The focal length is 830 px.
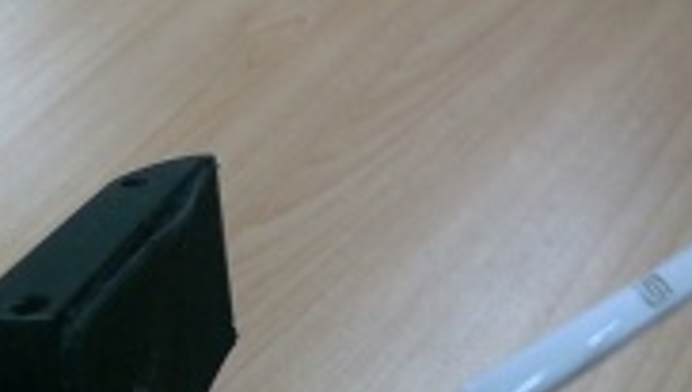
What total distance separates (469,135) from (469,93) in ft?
0.066

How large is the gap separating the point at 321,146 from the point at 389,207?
0.123 feet

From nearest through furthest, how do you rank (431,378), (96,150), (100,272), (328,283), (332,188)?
(100,272) < (431,378) < (328,283) < (332,188) < (96,150)

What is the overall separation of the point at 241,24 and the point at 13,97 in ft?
0.295

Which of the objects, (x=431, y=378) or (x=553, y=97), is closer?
(x=431, y=378)

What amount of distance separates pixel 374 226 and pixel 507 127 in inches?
2.40

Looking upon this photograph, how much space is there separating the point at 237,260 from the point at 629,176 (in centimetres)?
13.3

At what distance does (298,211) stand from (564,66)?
0.113 meters

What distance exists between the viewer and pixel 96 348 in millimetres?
77

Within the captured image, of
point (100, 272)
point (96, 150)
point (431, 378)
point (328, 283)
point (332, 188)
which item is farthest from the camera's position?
point (96, 150)

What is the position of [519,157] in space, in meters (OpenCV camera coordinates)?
(0.061, -0.013, 0.282)

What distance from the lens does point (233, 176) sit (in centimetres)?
29.7

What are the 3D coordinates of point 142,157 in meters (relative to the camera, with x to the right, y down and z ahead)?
(-0.070, -0.013, 0.309)

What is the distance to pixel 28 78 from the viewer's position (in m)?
0.343

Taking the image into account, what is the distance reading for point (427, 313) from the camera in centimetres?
25.3

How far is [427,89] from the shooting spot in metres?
0.307

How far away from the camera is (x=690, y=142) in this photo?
27.4 centimetres

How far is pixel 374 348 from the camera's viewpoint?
25.0cm

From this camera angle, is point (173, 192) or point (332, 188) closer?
point (173, 192)

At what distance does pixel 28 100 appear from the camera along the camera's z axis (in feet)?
1.099

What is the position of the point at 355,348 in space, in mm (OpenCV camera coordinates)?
(4, 46, 251)

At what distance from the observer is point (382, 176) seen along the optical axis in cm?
28.7
